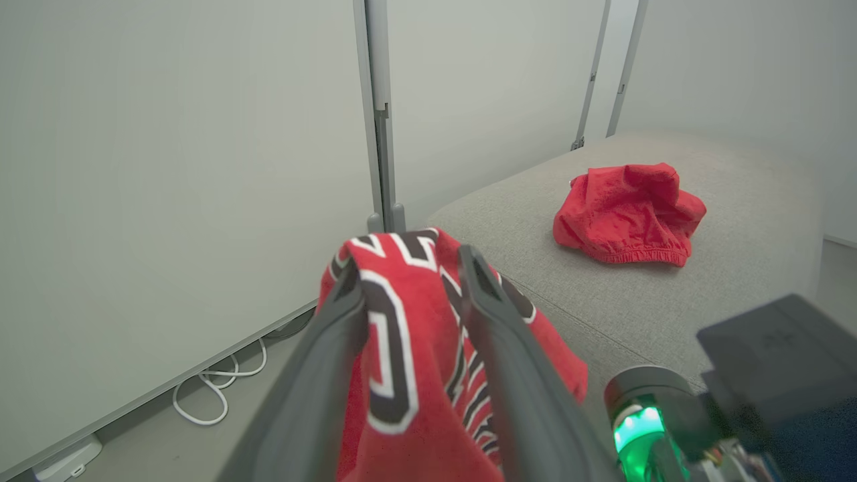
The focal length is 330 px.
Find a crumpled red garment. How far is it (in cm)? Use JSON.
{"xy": [627, 211], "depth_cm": 42.9}
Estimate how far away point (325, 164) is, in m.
0.68
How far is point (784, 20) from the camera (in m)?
0.86
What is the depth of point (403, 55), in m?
0.71
